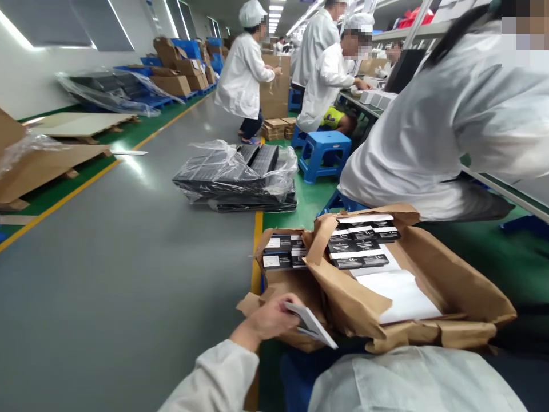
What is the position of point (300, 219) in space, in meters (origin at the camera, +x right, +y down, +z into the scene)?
(0.186, 0.121, 1.259)

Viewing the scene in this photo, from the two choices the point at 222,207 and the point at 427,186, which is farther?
the point at 222,207

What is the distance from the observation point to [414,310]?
455 mm

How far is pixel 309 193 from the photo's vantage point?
1483 millimetres

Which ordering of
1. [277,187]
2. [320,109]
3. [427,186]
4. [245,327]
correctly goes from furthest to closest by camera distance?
1. [320,109]
2. [277,187]
3. [427,186]
4. [245,327]

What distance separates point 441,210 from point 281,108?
2776mm

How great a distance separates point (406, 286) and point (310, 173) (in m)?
1.224

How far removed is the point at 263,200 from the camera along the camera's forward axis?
3.481 feet

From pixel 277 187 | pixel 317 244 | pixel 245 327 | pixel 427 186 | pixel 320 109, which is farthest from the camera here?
pixel 320 109

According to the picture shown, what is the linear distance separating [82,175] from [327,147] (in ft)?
7.753

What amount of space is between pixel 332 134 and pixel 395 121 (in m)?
0.979

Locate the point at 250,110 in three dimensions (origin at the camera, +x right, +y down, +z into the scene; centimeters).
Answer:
(-23.5, -126.6, 177.3)

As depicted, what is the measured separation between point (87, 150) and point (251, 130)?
1645 mm

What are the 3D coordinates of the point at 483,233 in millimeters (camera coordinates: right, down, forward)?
(1736, 299, 1387)

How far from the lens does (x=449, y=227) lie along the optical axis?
164.4cm

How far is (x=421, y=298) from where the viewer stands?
18.44 inches

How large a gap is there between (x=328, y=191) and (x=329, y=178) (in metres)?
0.250

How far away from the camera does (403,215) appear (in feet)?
1.951

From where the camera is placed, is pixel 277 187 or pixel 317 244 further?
pixel 277 187

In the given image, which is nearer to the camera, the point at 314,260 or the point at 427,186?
the point at 314,260

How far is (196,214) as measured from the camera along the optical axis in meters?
1.216

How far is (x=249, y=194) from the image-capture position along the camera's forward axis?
38.96 inches

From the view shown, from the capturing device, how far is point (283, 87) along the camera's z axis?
7.375 feet
